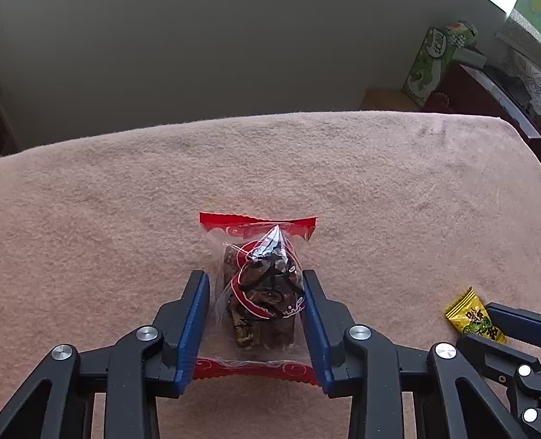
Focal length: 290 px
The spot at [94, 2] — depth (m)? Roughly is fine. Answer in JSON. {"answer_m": 0.35}
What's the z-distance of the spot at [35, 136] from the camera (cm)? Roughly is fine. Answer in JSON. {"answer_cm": 52}
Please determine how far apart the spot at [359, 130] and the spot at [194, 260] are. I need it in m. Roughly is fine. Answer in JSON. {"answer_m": 0.16}
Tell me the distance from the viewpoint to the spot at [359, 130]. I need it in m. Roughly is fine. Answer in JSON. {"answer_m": 0.22}
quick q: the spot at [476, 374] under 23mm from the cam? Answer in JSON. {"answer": false}
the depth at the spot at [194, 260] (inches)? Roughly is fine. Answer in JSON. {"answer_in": 5}
